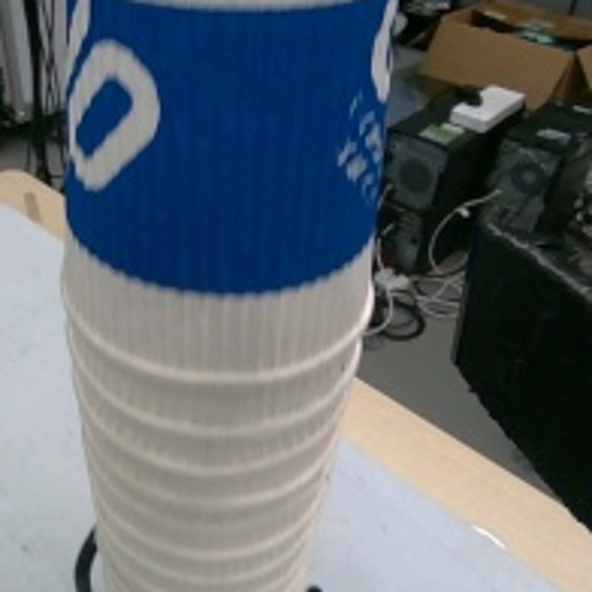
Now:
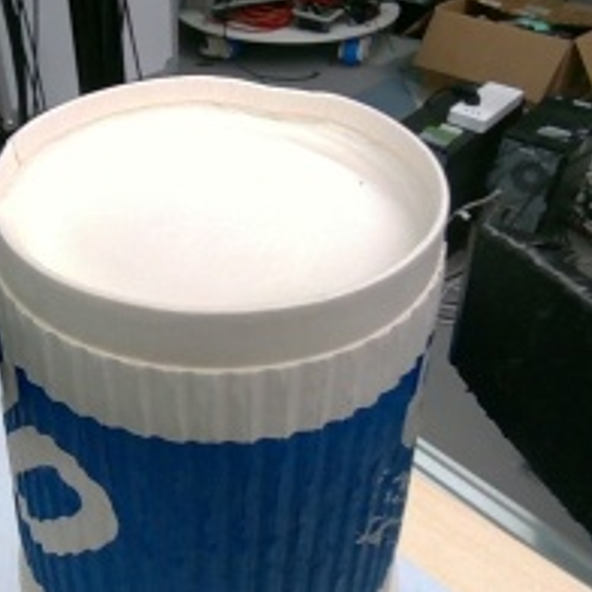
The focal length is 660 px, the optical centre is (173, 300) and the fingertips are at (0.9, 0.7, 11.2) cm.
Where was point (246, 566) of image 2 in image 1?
[269, 158]
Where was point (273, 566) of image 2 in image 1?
[267, 161]
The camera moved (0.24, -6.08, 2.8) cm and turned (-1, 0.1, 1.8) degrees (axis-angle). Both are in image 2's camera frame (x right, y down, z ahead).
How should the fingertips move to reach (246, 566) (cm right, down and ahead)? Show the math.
Match in image 1: (269, 158)
Lens distortion: small
With the camera's turn undone = (269, 158) rotated by (1, -0.1, -1.8) degrees = (263, 143)
Disparity in y = 143 − 566 = -423 px
Pixels from centre = 143 − 300 = -157 px
Depth = (focal length × move down − pixels from centre × move ahead) ÷ disparity = (660 × (-6.08) − (-157) × 2.8) ÷ (-423) = (-4012.8 − (-439.6)) ÷ (-423) = -3573.2 ÷ (-423) = 8.4 cm
Right of the camera = (x − centre x) × depth ÷ focal length = (246 − 173) × 8.4 ÷ 660 = 0.9 cm
Down from the camera = (y − centre y) × depth ÷ focal length = (566 − 300) × 8.4 ÷ 660 = 3.4 cm
From the fingertips = (right, down, depth) − fingertips = (0.9, 3.4, 8.4) − (0.9, 0.7, 11.2) = (0.0, 2.7, -2.8) cm
Is that point where the fingertips would close? maybe
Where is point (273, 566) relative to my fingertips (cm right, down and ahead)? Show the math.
Match in image 1: (267, 161)
Lens distortion: small
With the camera's turn undone = (267, 161) rotated by (1, -0.1, -1.8) degrees = (262, 146)
Disparity in y = 146 − 566 = -420 px
Pixels from centre = 146 − 300 = -154 px
Depth = (focal length × move down − pixels from centre × move ahead) ÷ disparity = (660 × (-6.08) − (-154) × 2.8) ÷ (-420) = (-4012.8 − (-431.2)) ÷ (-420) = -3581.6 ÷ (-420) = 8.5 cm
Right of the camera = (x − centre x) × depth ÷ focal length = (273 − 173) × 8.5 ÷ 660 = 1.3 cm
Down from the camera = (y − centre y) × depth ÷ focal length = (566 − 300) × 8.5 ÷ 660 = 3.4 cm
From the fingertips = (right, down, depth) − fingertips = (1.3, 3.4, 8.5) − (0.9, 0.7, 11.2) = (0.4, 2.7, -2.7) cm
Is that point where the fingertips would close? no
